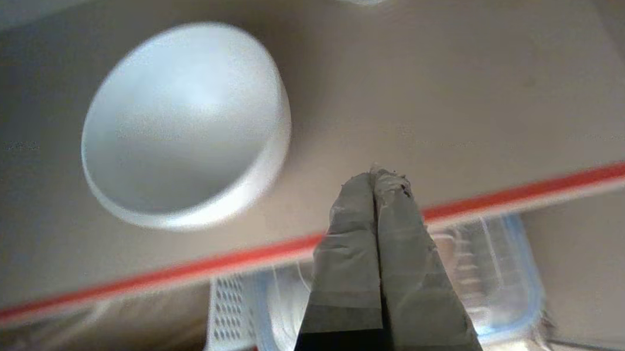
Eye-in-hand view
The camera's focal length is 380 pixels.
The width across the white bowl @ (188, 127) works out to 124 millimeters.
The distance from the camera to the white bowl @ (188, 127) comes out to 265 millimeters.
